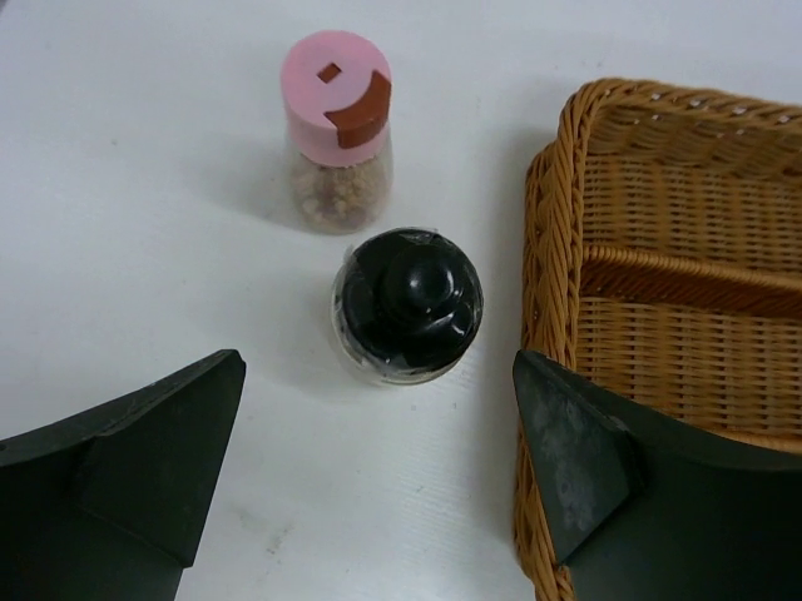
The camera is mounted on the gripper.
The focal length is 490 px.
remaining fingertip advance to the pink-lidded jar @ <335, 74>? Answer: 12 cm
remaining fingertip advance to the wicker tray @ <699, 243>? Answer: 15 cm
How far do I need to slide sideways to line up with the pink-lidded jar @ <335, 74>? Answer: left by 2 cm
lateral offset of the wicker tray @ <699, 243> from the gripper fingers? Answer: right by 21 cm
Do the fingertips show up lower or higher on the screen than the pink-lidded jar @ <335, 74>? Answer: lower
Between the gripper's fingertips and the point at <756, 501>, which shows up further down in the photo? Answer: the point at <756, 501>
